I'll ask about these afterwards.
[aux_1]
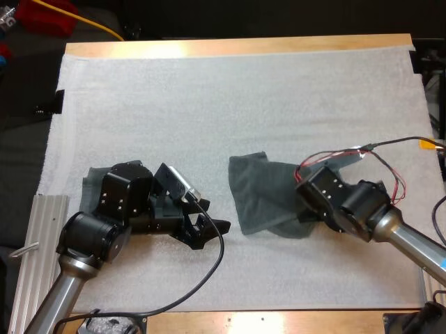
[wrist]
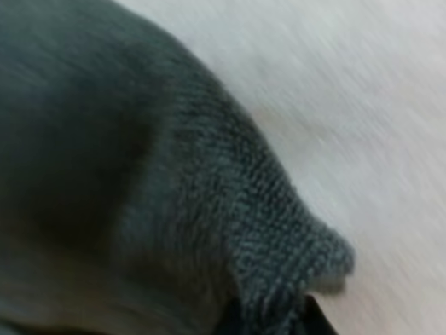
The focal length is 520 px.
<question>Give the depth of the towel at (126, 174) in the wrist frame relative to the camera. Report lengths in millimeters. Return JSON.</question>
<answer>{"result_mm": 237}</answer>
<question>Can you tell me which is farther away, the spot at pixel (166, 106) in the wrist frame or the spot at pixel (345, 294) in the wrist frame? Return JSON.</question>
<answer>{"result": "spot at pixel (345, 294) in the wrist frame"}</answer>
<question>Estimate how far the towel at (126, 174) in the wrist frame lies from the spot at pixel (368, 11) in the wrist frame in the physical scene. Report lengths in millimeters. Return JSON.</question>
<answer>{"result_mm": 168}</answer>
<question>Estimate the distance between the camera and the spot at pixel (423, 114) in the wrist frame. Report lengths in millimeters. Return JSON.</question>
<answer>{"result_mm": 307}</answer>
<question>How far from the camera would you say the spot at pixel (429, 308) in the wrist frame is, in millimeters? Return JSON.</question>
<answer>{"result_mm": 294}</answer>
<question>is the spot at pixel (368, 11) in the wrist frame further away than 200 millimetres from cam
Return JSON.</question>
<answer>{"result": true}</answer>
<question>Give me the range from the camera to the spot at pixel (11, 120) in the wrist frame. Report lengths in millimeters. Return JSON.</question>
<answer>{"result_mm": 230}</answer>
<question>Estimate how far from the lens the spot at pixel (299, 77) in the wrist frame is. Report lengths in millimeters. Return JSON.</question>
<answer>{"result_mm": 282}</answer>
